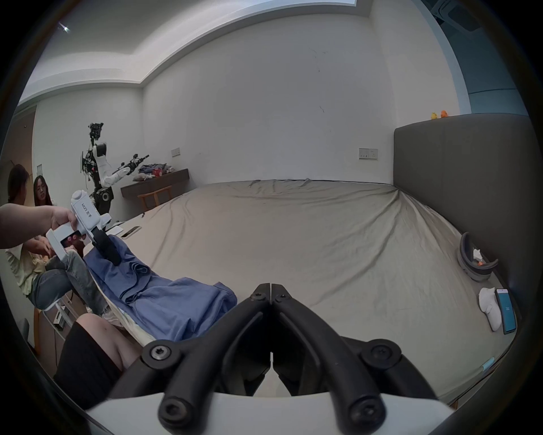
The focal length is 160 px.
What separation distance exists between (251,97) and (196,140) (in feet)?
2.652

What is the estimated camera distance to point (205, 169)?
1.714m

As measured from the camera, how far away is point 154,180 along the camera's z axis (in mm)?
1380

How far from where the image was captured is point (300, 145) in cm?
130.8

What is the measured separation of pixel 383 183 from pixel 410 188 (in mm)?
382

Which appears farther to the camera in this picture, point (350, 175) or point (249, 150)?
point (249, 150)

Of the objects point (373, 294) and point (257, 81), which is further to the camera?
point (257, 81)

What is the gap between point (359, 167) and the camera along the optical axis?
1.209m

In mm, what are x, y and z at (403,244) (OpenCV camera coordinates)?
(418, 84, 393)

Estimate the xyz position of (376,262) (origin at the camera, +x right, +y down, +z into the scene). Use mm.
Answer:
(275, 117, 355)

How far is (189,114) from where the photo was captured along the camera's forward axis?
4.873ft

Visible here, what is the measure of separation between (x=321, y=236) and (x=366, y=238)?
0.151 metres

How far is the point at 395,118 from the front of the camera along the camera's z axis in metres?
0.909

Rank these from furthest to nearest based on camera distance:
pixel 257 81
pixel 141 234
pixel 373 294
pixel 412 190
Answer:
pixel 257 81, pixel 412 190, pixel 141 234, pixel 373 294

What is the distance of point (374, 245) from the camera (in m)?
0.420

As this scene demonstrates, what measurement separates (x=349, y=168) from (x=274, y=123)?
0.775m

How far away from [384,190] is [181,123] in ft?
7.326

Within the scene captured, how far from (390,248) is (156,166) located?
221.5 cm

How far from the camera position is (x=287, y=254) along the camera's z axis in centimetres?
44.8

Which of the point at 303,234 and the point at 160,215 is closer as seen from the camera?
the point at 303,234

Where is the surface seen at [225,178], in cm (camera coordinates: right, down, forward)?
(-49.9, -43.1, 167.5)

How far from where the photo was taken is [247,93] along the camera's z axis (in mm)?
1230

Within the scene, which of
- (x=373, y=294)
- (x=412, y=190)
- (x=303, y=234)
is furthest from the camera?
(x=412, y=190)
